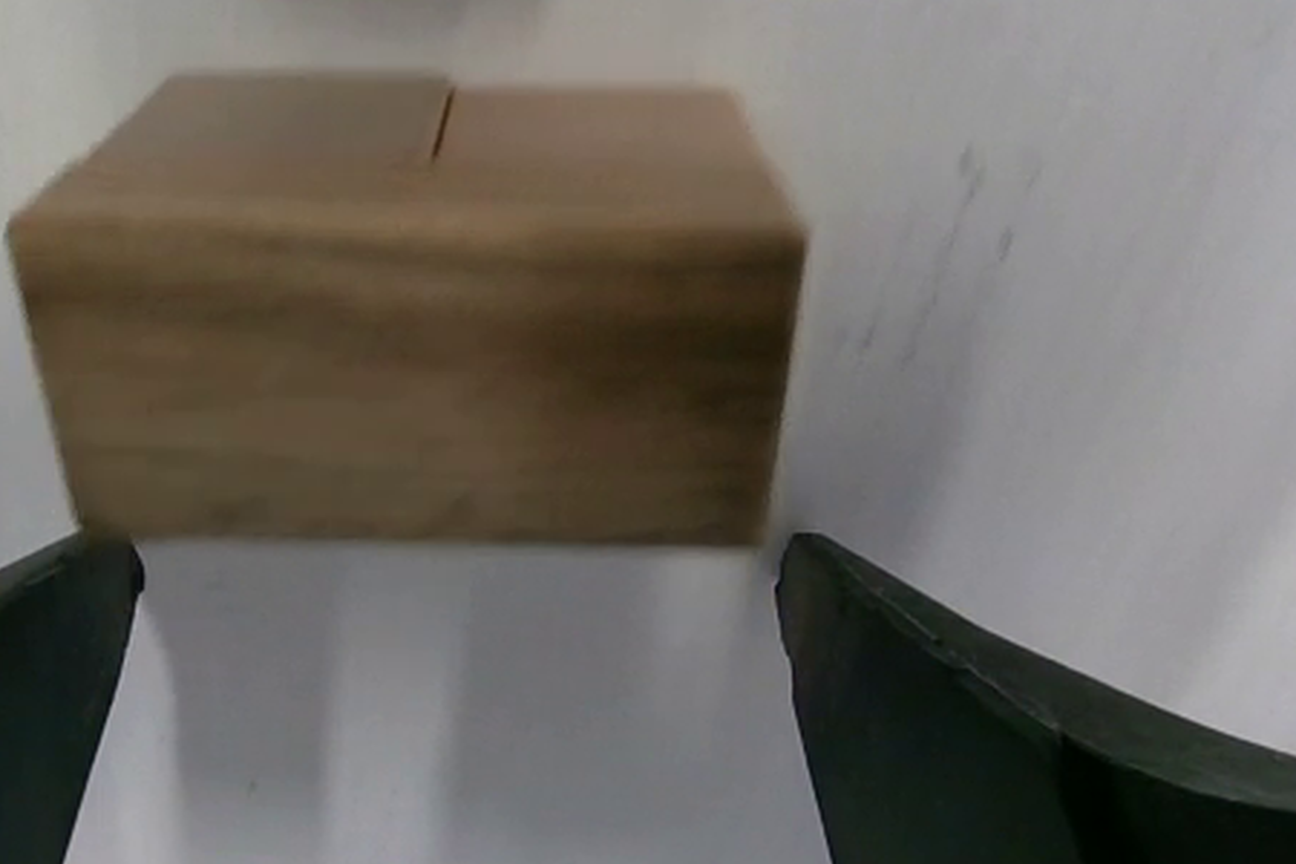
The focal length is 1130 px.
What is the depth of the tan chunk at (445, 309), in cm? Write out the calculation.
True size ≈ 5.8 cm
Opposite edges: (23, 304), (795, 314)
Apparent size = √((795 − 23)² + (314 − 304)²) = 772 px
Depth = focal length × true size ÷ apparent size = 1130 × 5.8 ÷ 772 = 8.5 cm
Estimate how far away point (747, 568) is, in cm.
15.2
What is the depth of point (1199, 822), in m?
0.06
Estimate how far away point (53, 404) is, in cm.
9.0
